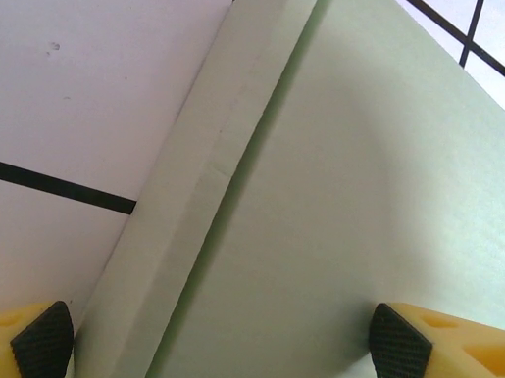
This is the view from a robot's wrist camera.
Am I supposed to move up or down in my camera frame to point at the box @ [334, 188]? up
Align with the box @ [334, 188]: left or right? right
